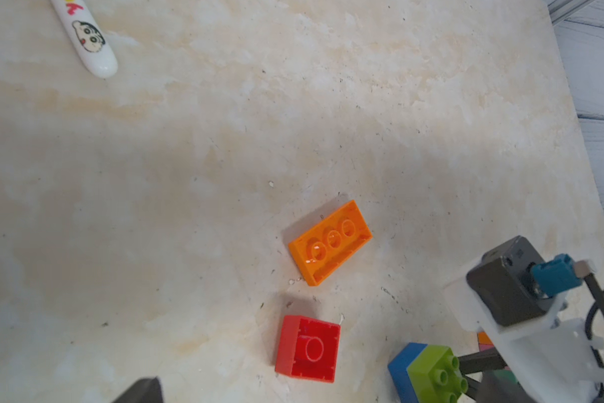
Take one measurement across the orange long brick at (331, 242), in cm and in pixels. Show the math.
Physical size ≈ 3.0 cm
Opposite edges: (318, 224), (344, 261)
Apparent size = √((344 - 318)² + (261 - 224)²) = 45 px
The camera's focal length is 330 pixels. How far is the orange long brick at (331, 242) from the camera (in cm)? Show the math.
Depth = focal length · physical size / apparent size = 330 · 3.0 / 45 = 22.0 cm
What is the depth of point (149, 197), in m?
0.186
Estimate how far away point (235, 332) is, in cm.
19.6
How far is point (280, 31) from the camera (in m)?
0.268
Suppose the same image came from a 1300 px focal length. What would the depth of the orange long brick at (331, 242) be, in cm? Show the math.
Depth = focal length · physical size / apparent size = 1300 · 3.0 / 45 = 86.7 cm
